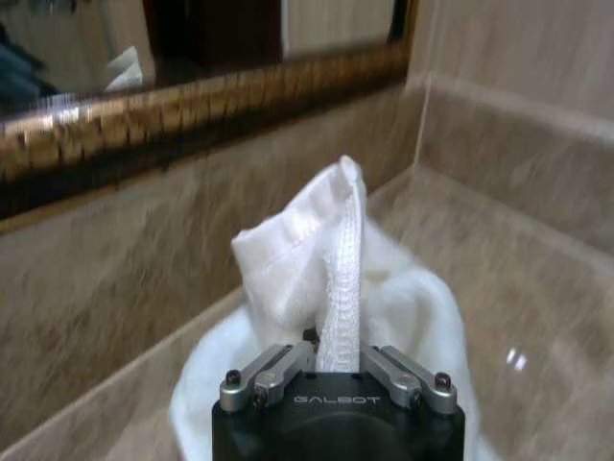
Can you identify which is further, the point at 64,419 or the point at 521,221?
the point at 521,221

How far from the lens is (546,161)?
1.390 feet

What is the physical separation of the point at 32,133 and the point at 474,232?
47.5cm

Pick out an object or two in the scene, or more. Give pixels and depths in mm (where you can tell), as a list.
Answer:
- towel [317, 259]
- marble backsplash [115, 239]: 230 mm

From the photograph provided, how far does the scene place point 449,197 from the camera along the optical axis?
1.655 ft

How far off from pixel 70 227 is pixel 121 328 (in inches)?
3.04

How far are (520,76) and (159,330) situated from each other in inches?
19.95

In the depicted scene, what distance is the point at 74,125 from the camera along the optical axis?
18.6 cm

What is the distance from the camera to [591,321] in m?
0.346

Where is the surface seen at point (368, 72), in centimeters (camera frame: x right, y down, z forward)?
(6.8, -14.4, 37.0)

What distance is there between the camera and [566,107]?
404 mm

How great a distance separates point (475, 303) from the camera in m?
0.352

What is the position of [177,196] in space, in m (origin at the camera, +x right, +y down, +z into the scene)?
(-0.110, -0.023, 0.254)

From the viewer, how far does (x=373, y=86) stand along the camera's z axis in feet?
1.293

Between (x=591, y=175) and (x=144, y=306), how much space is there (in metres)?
0.525

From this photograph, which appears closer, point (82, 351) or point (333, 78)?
point (82, 351)

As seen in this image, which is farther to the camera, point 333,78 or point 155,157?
point 333,78

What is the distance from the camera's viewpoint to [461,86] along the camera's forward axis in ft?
1.575
